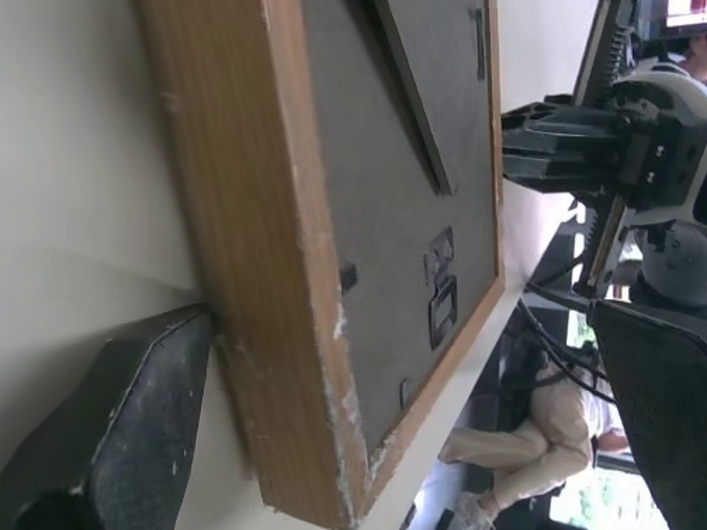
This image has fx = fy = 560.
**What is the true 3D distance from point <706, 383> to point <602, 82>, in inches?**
8.8 in

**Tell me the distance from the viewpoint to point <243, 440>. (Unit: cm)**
11.4 cm

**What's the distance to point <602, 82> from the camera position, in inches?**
10.1 in

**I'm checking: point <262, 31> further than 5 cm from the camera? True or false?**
True

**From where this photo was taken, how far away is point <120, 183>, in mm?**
84 mm

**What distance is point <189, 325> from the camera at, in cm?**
8.2 cm

